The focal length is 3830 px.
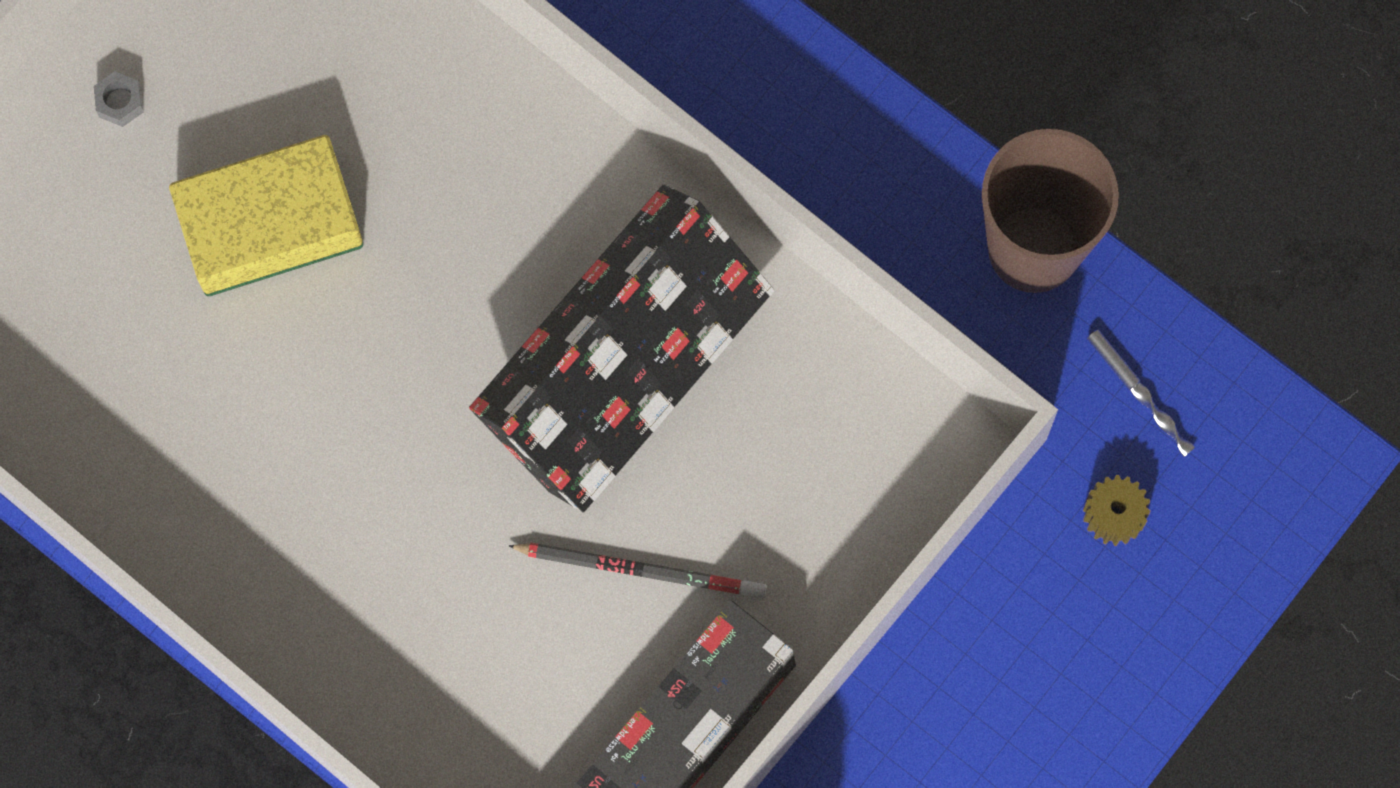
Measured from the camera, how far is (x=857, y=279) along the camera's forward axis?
2.128m

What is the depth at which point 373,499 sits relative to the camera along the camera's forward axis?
2.150 m

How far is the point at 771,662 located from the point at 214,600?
31.5 centimetres

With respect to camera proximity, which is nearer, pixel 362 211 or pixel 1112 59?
pixel 362 211

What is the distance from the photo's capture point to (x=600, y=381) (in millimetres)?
2102

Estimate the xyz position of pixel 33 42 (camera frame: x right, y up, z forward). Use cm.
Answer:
(-38.3, 20.2, 220.4)

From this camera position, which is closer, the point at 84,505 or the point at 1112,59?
the point at 84,505

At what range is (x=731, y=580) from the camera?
213.1cm

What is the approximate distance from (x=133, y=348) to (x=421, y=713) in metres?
0.267

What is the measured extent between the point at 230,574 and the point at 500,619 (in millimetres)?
153

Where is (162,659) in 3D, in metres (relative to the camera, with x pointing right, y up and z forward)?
(-0.424, -0.209, 3.024)

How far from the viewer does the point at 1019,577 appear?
7.026 ft

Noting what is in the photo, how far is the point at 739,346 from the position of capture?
85.42 inches

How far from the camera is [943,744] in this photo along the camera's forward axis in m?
2.120

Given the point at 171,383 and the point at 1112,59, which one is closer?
the point at 171,383

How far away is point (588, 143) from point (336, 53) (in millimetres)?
155

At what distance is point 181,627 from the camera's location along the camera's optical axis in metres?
2.061
